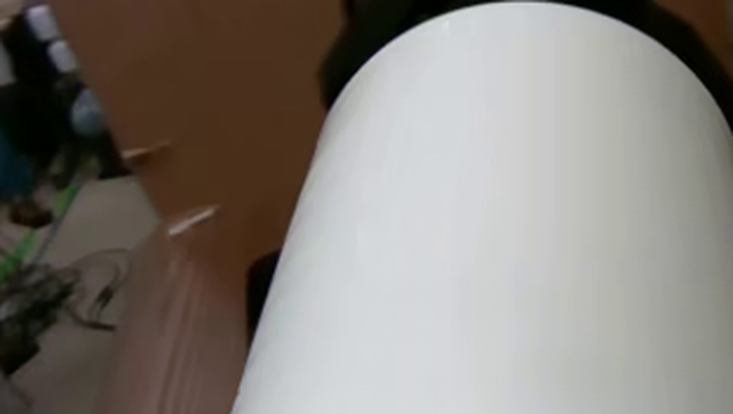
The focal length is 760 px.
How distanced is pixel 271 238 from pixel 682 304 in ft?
2.768

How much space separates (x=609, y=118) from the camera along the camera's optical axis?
8.1 centimetres

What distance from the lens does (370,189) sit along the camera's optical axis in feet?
0.278

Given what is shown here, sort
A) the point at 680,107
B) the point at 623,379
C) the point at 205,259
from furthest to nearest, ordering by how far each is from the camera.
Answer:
1. the point at 205,259
2. the point at 680,107
3. the point at 623,379

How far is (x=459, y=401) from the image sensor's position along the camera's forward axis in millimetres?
63

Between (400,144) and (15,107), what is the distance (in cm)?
324.0

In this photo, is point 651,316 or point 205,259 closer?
point 651,316

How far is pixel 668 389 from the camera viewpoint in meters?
0.064

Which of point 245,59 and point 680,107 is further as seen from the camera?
point 245,59

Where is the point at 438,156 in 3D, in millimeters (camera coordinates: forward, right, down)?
(82, 8, -5)

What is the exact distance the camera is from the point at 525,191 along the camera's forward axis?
0.245 ft

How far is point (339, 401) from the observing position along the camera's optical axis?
0.069m

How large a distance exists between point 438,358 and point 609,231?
0.071 feet

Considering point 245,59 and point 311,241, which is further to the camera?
point 245,59

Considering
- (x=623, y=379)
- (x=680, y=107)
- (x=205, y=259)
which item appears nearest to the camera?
(x=623, y=379)

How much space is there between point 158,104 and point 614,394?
92.2cm

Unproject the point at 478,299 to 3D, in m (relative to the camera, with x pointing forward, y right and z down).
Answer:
(0.068, 0.010, 0.008)

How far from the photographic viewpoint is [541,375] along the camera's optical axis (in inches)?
2.48

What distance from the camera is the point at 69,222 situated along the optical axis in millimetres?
2997

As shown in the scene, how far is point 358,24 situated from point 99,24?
760mm

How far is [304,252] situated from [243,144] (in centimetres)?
89.8

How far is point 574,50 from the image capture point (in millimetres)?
87

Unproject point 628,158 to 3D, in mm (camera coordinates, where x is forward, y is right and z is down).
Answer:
(78, 28, -5)
